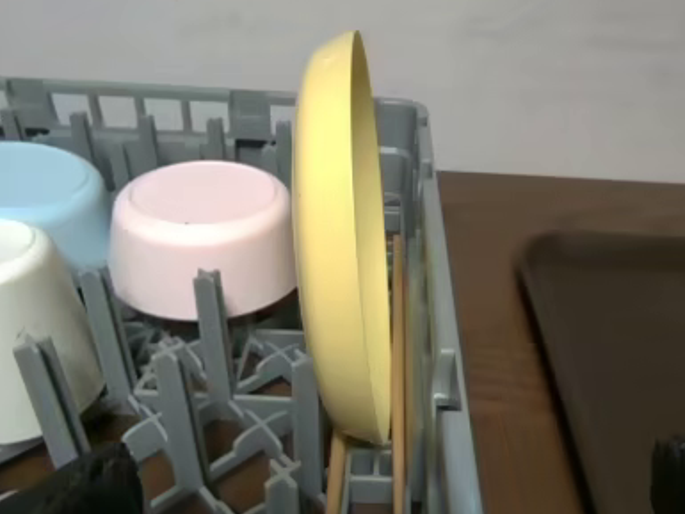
Q1. Range to point (410, 41) (mm)?
A1. 556 mm.

Q2. Range to point (27, 477) (mm)?
A2. 285 mm.

Q3. Range to point (586, 104) (mm)?
A3. 572 mm.

Q4. Range to point (675, 207) (mm)?
A4. 552 mm.

